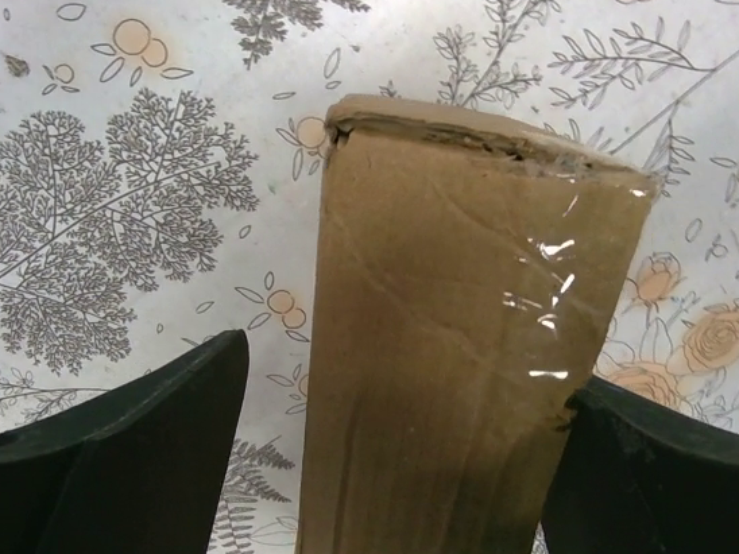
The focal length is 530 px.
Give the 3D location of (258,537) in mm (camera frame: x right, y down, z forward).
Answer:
(-49, 116, 234)

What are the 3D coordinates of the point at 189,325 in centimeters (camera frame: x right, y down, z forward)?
(-6.6, 1.8, 19.5)

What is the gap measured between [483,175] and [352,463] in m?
0.059

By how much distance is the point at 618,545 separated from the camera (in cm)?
7.8

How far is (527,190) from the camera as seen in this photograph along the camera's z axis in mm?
81

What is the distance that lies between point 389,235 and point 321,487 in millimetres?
54

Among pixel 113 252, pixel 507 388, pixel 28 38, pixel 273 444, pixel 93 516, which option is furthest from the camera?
pixel 273 444

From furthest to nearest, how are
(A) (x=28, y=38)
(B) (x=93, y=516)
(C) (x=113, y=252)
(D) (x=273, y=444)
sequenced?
1. (D) (x=273, y=444)
2. (C) (x=113, y=252)
3. (A) (x=28, y=38)
4. (B) (x=93, y=516)

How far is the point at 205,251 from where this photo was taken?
0.185 metres

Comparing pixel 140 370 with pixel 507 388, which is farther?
pixel 140 370

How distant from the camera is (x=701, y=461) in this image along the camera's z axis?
2.32 inches

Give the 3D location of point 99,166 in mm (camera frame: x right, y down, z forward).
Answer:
(-88, -36, 174)

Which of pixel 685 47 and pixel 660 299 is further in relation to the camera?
pixel 660 299

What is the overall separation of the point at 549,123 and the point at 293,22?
0.086 meters

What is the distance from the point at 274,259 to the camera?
18.6 cm

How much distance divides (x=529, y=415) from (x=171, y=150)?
0.451 ft

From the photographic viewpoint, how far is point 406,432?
9.8cm

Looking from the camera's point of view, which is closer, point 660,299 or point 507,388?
point 507,388

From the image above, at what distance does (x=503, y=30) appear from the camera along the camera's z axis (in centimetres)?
16.0

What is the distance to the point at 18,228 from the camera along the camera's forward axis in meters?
0.181

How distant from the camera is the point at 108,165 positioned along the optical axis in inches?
6.83

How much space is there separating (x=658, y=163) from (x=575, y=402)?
0.117 m

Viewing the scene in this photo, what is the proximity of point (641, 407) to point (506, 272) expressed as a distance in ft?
0.112
